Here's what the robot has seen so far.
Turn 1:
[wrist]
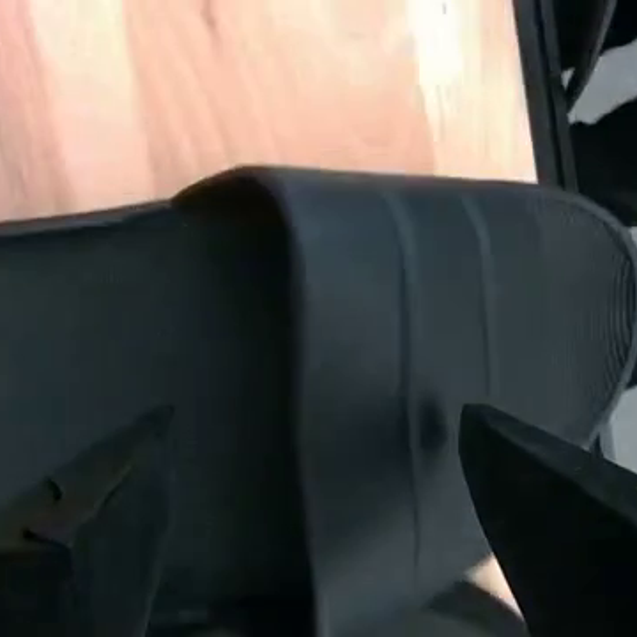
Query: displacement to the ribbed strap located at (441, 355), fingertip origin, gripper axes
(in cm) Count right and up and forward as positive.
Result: 2.6, 0.9, 1.3
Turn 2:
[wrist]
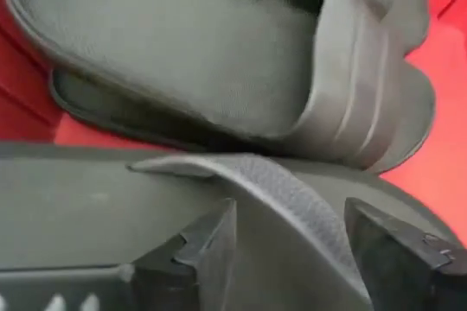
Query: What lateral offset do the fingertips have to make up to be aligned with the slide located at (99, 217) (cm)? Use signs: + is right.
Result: -8.8
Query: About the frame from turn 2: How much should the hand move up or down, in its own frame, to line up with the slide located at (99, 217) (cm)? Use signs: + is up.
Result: -1.5
